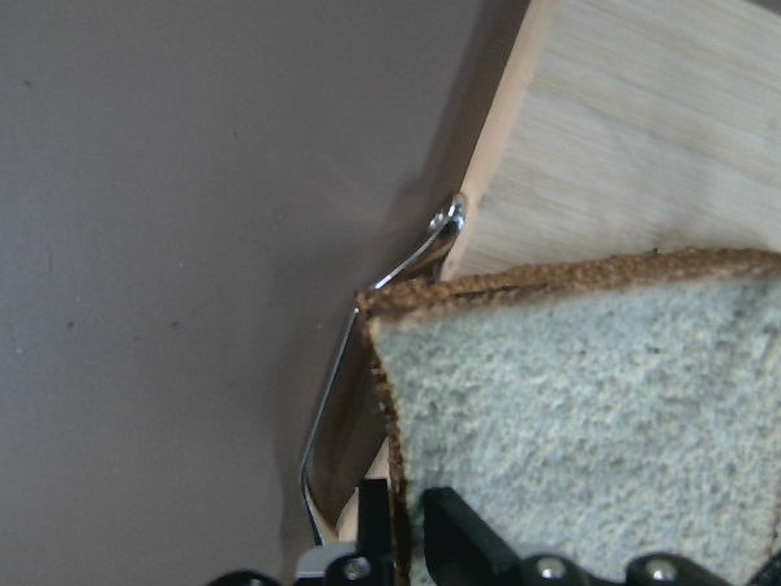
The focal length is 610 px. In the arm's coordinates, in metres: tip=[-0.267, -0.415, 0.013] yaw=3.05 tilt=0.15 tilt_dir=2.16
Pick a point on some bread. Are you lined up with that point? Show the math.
Bread: at (593, 402)
Where the gripper would land: (410, 517)
Offset right in the picture ≈ 0.043 m
Offset up in the picture ≈ 0.034 m
Picture right, in the arm's axes = (cos(yaw), sin(yaw)) = (cos(3.05), sin(3.05)) = (-0.996, 0.091)
Picture up, in the arm's axes = (-sin(yaw), cos(yaw)) = (-0.091, -0.996)
Move = offset right × picture right + offset up × picture up = 0.043 × (-0.996, 0.091) + 0.034 × (-0.091, -0.996) = (-0.046, -0.030) m
Goal = tip + move = (-0.267, -0.415) + (-0.046, -0.030) = (-0.313, -0.445) m
Length of the move = √((-0.046)² + (-0.030)²) = 0.055 m
Lined up (within 0.02 m)? 0.055 ≥ 0.02, so no
